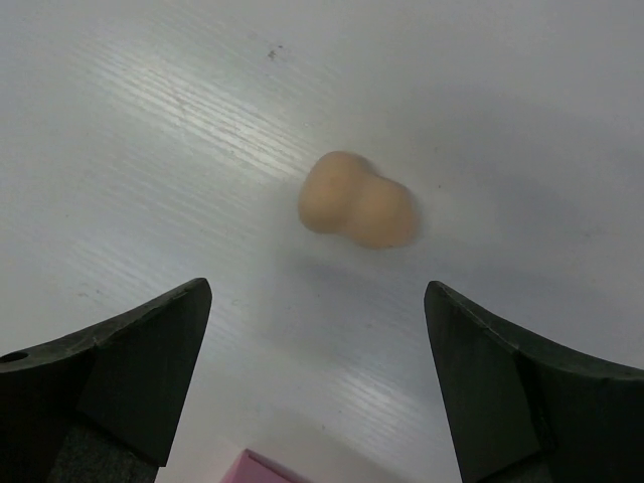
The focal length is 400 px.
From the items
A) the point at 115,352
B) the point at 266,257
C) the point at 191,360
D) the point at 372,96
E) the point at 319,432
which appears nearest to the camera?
the point at 115,352

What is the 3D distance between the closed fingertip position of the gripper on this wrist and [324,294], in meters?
0.066

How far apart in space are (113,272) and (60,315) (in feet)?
0.145

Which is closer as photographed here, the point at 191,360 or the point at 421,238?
the point at 191,360

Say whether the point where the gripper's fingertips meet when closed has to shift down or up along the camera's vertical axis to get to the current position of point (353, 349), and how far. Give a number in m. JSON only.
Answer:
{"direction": "down", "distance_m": 0.043}

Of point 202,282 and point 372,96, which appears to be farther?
point 372,96

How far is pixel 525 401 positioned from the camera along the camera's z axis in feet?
0.236

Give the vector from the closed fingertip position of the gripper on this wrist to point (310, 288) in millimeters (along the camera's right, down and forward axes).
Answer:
(-5, 8, 65)

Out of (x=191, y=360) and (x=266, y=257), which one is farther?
(x=266, y=257)

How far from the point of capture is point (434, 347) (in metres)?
0.136

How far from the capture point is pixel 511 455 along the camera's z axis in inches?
3.06

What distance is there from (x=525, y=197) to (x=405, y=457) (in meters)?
0.165

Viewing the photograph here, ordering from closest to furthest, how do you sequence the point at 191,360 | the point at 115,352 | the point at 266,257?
the point at 115,352 → the point at 191,360 → the point at 266,257

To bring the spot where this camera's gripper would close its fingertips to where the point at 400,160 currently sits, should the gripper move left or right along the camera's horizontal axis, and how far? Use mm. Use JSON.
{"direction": "right", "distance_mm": 41}

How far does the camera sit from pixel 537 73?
7.31 inches

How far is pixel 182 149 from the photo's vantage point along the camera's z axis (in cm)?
20.2

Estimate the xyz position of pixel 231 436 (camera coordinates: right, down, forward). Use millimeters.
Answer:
(-60, 120, 238)

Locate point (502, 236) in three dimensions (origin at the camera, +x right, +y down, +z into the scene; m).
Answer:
(0.089, -0.001, 0.203)

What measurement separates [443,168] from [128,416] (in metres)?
0.167

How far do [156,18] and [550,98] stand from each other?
19.4 centimetres

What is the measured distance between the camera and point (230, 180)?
0.669ft

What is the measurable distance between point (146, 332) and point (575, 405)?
0.304 feet

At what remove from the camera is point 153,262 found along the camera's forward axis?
0.708 feet

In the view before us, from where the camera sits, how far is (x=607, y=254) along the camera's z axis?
0.664 ft

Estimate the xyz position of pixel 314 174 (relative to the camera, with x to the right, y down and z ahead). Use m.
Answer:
(-0.008, -0.030, 0.186)

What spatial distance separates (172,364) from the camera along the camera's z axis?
115 millimetres

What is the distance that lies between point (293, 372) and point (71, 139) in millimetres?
173
